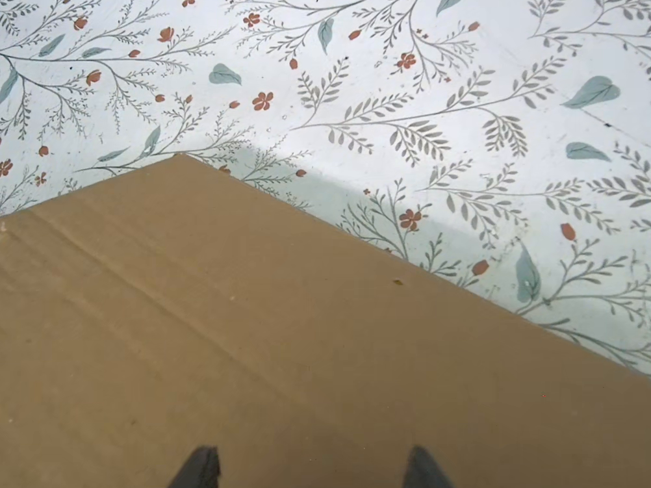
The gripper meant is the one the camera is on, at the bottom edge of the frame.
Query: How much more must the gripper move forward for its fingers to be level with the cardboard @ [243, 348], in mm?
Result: about 60 millimetres
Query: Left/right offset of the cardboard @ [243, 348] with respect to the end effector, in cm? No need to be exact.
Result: left: 2 centimetres
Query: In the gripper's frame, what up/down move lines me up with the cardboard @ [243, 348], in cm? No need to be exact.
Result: down: 2 centimetres
